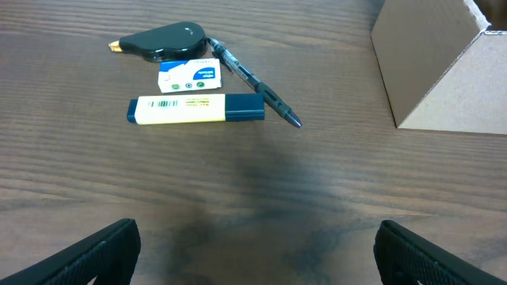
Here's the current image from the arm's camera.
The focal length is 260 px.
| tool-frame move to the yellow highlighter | Left: 5.1 cm / up: 0.3 cm / forward: 13.5 cm |
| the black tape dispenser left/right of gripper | Left |
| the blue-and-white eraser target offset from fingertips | Left: 6.1 cm / up: 2.5 cm / forward: 16.5 cm |
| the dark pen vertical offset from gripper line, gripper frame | Up: 1.9 cm |
